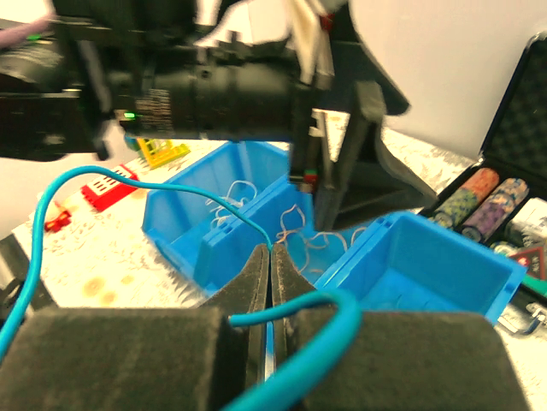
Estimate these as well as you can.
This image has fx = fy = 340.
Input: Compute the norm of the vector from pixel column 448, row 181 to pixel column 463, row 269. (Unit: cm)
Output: 26.0
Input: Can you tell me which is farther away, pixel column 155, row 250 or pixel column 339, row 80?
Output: pixel column 155, row 250
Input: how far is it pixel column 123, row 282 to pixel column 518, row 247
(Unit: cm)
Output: 60.5
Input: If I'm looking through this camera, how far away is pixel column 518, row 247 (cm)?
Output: 48.7
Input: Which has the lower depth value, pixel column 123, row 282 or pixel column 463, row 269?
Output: pixel column 463, row 269
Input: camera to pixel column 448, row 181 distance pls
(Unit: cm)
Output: 61.6
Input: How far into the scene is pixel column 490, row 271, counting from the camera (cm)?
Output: 37.8
